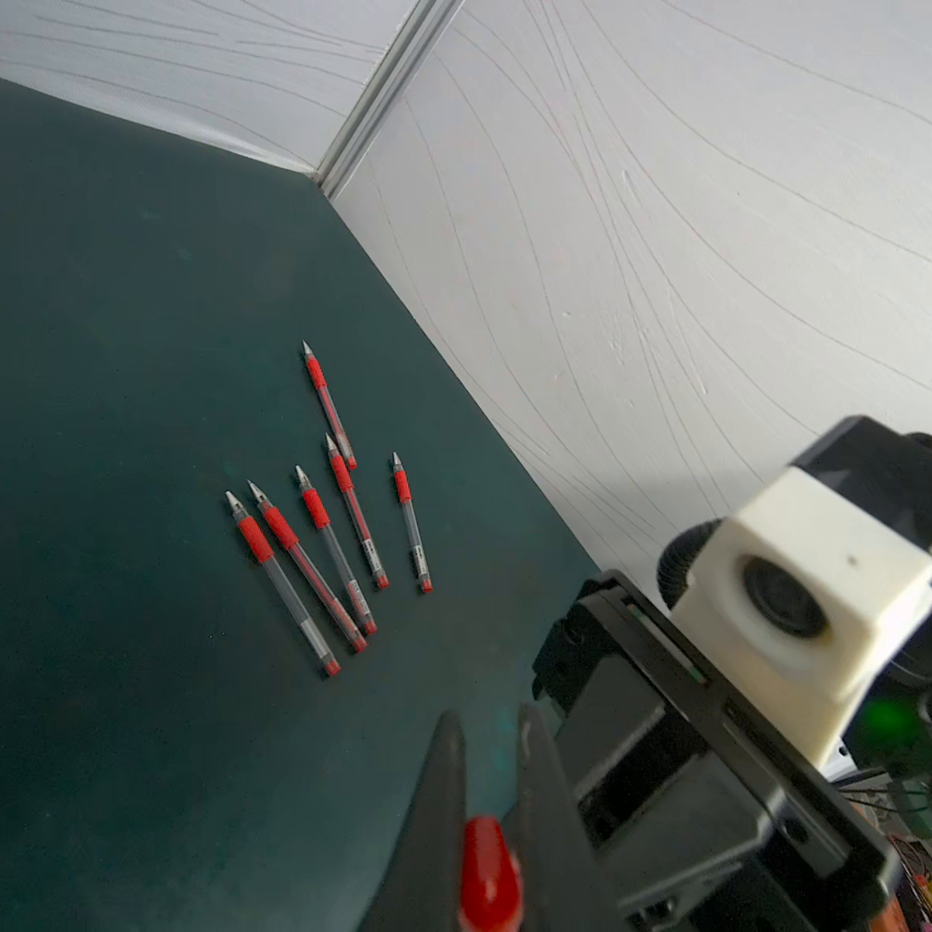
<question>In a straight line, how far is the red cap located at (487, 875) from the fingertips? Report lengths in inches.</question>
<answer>about 0.8 in</answer>
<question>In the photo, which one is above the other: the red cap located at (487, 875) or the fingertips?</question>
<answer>the fingertips</answer>
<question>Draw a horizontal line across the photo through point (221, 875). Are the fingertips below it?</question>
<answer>no</answer>
